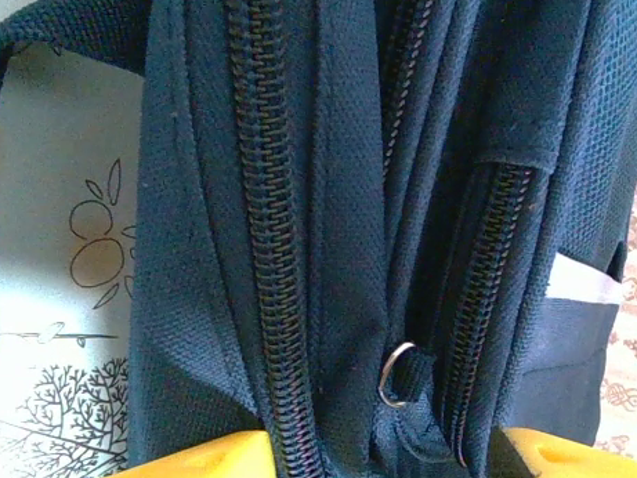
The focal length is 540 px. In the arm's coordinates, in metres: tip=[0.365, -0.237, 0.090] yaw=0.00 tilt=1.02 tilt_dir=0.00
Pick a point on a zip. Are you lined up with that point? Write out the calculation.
Zip: at (511, 180)
Where the gripper would land if it went straight down: (360, 442)
Offset right in the image ≈ 0.033 m
Offset up in the image ≈ 0.042 m
Image right, in the arm's axes = (cos(yaw), sin(yaw)) = (cos(0.00), sin(0.00)) = (1.000, 0.000)
Image up, in the arm's axes = (-sin(yaw), cos(yaw)) = (0.000, 1.000)
Move = offset right × image right + offset up × image up = 0.033 × (1.000, 0.000) + 0.042 × (0.000, 1.000) = (0.033, 0.042) m
New position = tip + move = (0.365, -0.237) + (0.033, 0.042) = (0.398, -0.195) m
Distance to move = √(0.033² + 0.042²) = 0.053 m
Lined up (within 0.02 m)? 0.053 ≥ 0.02, so no
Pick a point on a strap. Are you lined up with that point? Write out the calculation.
Strap: at (94, 20)
Where the gripper would land if it went straight down: (360, 442)
Offset right in the image ≈ 0.002 m
Offset up in the image ≈ 0.070 m
Image right, in the arm's axes = (cos(yaw), sin(yaw)) = (cos(0.00), sin(0.00)) = (1.000, 0.000)
Image up, in the arm's axes = (-sin(yaw), cos(yaw)) = (0.000, 1.000)
Move = offset right × image right + offset up × image up = 0.002 × (1.000, 0.000) + 0.070 × (0.000, 1.000) = (0.002, 0.070) m
New position = tip + move = (0.365, -0.237) + (0.002, 0.070) = (0.367, -0.167) m
Distance to move = √(0.002² + 0.070²) = 0.070 m
Lined up (within 0.02 m)? 0.070 ≥ 0.02, so no
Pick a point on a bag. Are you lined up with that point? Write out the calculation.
Bag: at (398, 116)
Where the gripper would land if it went straight down: (360, 442)
Offset right in the image ≈ 0.023 m
Offset up in the image ≈ 0.053 m
Image right, in the arm's axes = (cos(yaw), sin(yaw)) = (cos(0.00), sin(0.00)) = (1.000, 0.000)
Image up, in the arm's axes = (-sin(yaw), cos(yaw)) = (0.000, 1.000)
Move = offset right × image right + offset up × image up = 0.023 × (1.000, 0.000) + 0.053 × (0.000, 1.000) = (0.023, 0.053) m
New position = tip + move = (0.365, -0.237) + (0.023, 0.053) = (0.388, -0.184) m
Distance to move = √(0.023² + 0.053²) = 0.058 m
Lined up (within 0.02 m)? 0.058 ≥ 0.02, so no
